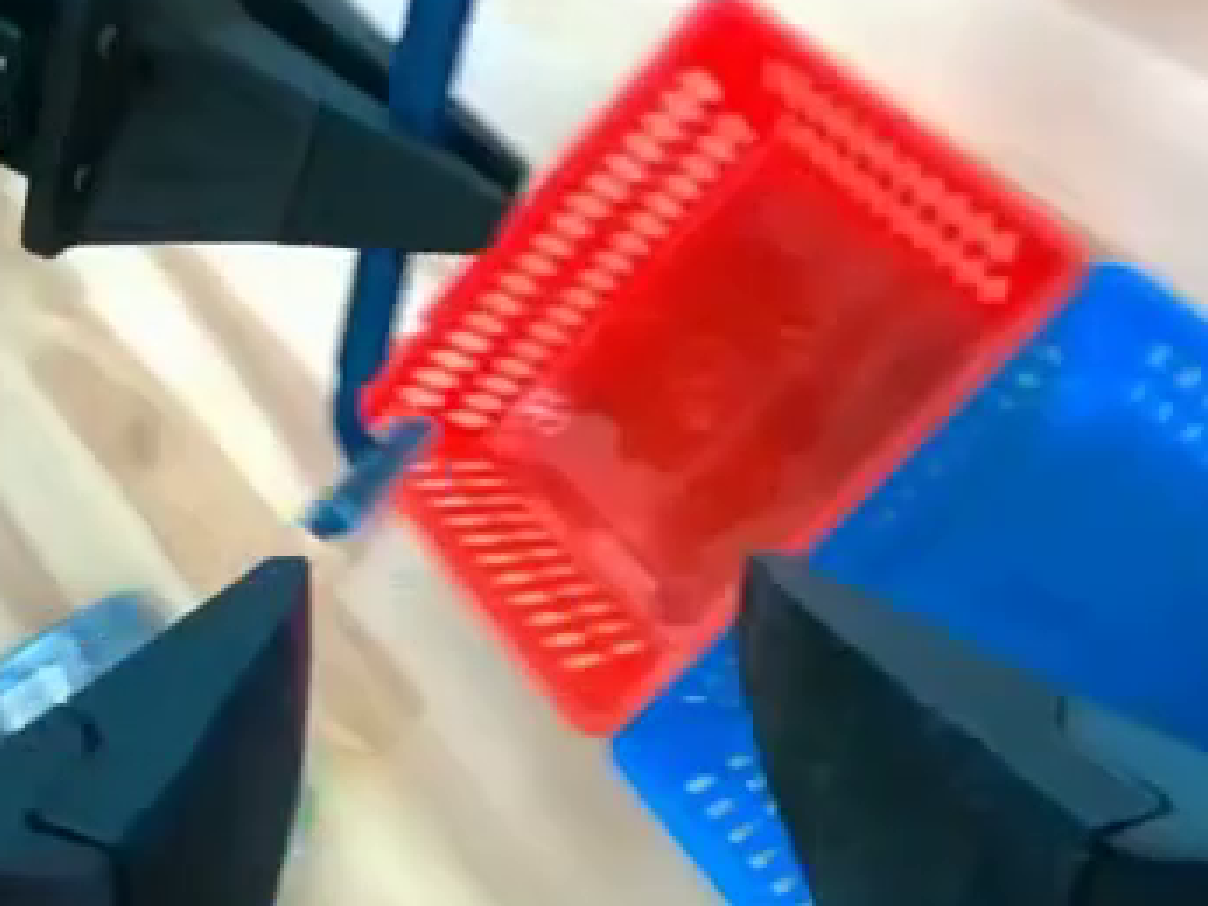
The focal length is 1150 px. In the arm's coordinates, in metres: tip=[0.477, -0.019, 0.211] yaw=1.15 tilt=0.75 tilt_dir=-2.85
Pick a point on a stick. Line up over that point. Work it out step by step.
Stick: pixel (418, 85)
Going straight down, the gripper lands at: (919, 635)
Error right in the image ~ -0.046 m
Error up in the image ~ 0.089 m
Image right, in the arm's axes = (cos(yaw), sin(yaw)) = (cos(1.15), sin(1.15)) = (0.408, 0.913)
Image up, in the arm's axes = (-sin(yaw), cos(yaw)) = (-0.913, 0.408)
Move = error right * image right + error up * image up = -0.046 * (0.408, 0.913) + 0.089 * (-0.913, 0.408) = (-0.100, -0.006) m
New position = tip + move = (0.477, -0.019) + (-0.100, -0.006) = (0.377, -0.025) m
Distance to move = sqrt((-0.100)**2 + (-0.006)**2) = 0.100 m
Lined up before the move (within 0.02 m)? 0.100 >= 0.02, so no
